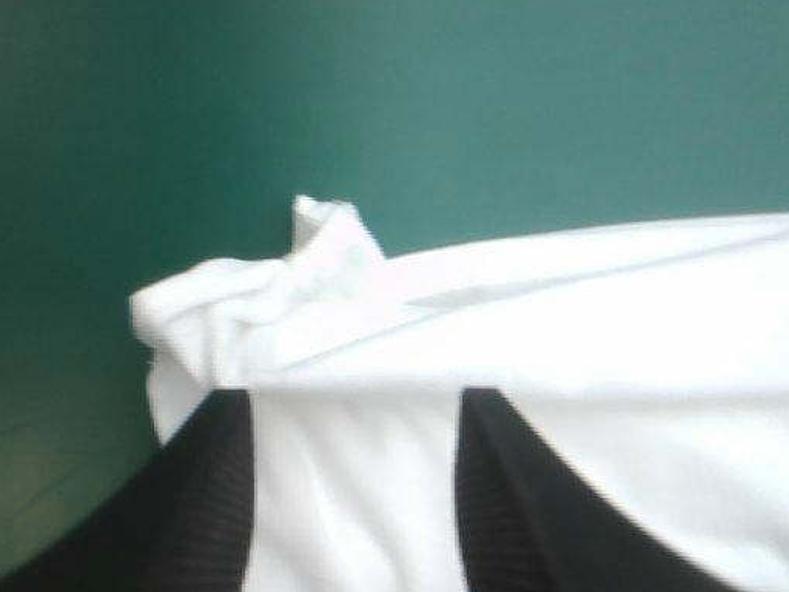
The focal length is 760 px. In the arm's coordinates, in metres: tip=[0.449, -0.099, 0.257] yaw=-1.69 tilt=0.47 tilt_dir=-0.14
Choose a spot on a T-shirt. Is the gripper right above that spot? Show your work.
T-shirt: pixel (560, 326)
Where the gripper would land: (355, 374)
Offset right in the picture ≈ 0.079 m
Offset up in the picture ≈ 0.015 m
Picture right, in the arm's axes = (cos(yaw), sin(yaw)) = (cos(-1.69), sin(-1.69)) = (-0.119, -0.993)
Picture up, in the arm's axes = (-sin(yaw), cos(yaw)) = (0.993, -0.119)
Move = offset right × picture right + offset up × picture up = 0.079 × (-0.119, -0.993) + 0.015 × (0.993, -0.119) = (0.005, -0.080) m
Goal = tip + move = (0.449, -0.099) + (0.005, -0.080) = (0.454, -0.179) m
Length of the move = √(0.005² + (-0.080)²) = 0.080 m
Lined up (within 0.02 m)? 0.080 ≥ 0.02, so no
